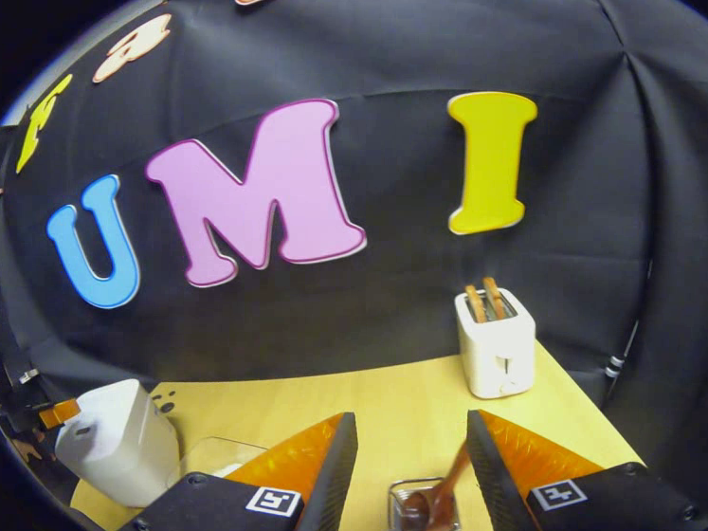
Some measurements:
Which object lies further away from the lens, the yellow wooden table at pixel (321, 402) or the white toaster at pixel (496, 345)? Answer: The yellow wooden table
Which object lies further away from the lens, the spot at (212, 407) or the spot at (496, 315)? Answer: The spot at (212, 407)
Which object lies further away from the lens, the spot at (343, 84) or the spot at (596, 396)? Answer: The spot at (596, 396)
